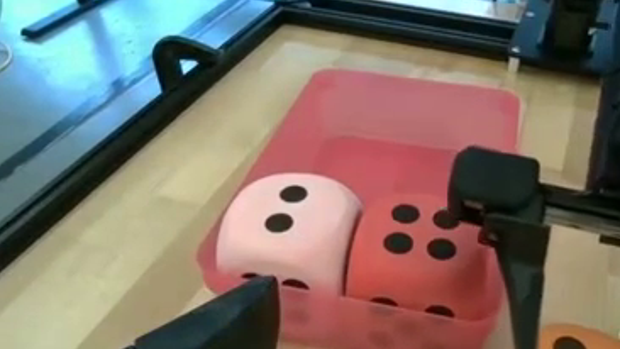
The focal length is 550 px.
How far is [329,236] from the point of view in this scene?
32.2 centimetres

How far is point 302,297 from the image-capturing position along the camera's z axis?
0.314 meters

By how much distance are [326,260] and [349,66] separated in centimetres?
36.6

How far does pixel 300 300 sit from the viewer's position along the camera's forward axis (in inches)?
12.48

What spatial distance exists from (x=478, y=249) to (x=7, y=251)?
0.341 m

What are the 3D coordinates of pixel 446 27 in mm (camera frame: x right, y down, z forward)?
(175, -187, 693)

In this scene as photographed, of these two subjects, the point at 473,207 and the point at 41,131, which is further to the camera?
the point at 41,131

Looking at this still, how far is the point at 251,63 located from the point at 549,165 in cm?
35.4

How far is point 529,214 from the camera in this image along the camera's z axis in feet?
0.743

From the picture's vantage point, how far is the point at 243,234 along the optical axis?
13.07 inches

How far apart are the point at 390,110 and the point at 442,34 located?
0.663 ft

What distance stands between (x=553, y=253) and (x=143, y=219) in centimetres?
32.3

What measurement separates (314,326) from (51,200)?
0.835 ft

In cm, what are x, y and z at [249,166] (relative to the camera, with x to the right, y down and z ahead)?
(-5.1, -0.6, 50.3)

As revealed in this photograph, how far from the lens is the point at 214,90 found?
611 millimetres

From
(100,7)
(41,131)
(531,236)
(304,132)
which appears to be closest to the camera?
(531,236)

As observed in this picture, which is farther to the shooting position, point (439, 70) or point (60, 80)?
point (60, 80)

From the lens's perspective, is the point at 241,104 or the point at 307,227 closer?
the point at 307,227

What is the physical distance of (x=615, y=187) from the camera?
8.79 inches

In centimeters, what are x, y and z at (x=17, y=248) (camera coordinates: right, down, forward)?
(-21.4, 5.6, 44.1)

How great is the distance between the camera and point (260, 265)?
0.323 meters

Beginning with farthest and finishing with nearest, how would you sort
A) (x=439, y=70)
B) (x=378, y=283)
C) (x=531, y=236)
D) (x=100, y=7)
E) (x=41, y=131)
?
1. (x=100, y=7)
2. (x=41, y=131)
3. (x=439, y=70)
4. (x=378, y=283)
5. (x=531, y=236)

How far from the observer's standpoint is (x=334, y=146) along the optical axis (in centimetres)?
52.0
